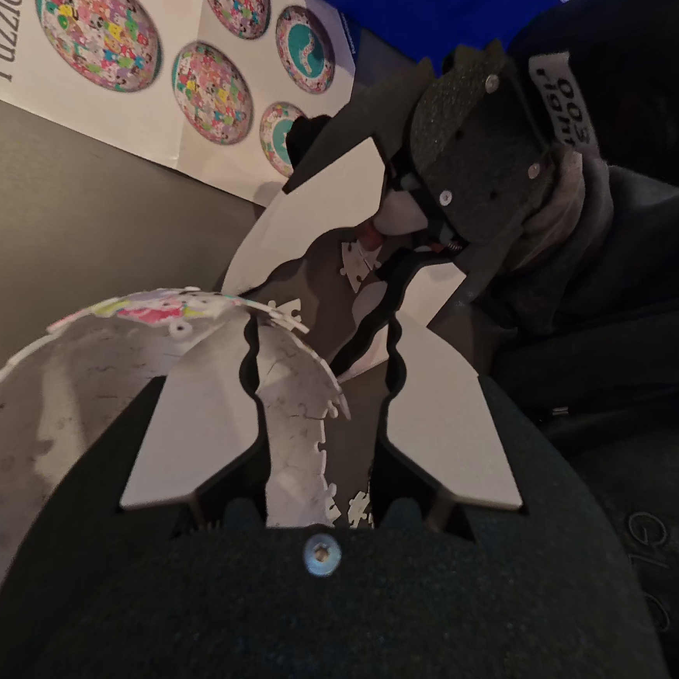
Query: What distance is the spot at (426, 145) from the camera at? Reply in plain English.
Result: The z-distance from the camera to the spot at (426, 145) is 125 mm.
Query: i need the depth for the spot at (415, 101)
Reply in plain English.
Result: The distance from the camera to the spot at (415, 101) is 122 mm.
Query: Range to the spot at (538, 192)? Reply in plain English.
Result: The camera is separated from the spot at (538, 192) by 147 mm.
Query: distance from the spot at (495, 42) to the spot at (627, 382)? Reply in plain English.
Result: Between the spot at (495, 42) and the spot at (627, 382), the distance is 358 mm.
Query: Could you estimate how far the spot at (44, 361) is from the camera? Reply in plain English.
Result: The depth of the spot at (44, 361) is 96 mm.
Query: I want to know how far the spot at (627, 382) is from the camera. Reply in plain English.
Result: The spot at (627, 382) appears at a camera distance of 337 mm.
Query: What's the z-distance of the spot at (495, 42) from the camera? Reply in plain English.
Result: The distance between the lens and the spot at (495, 42) is 119 mm.
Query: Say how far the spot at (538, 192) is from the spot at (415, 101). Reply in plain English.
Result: The spot at (415, 101) lies at a distance from the spot at (538, 192) of about 71 mm.
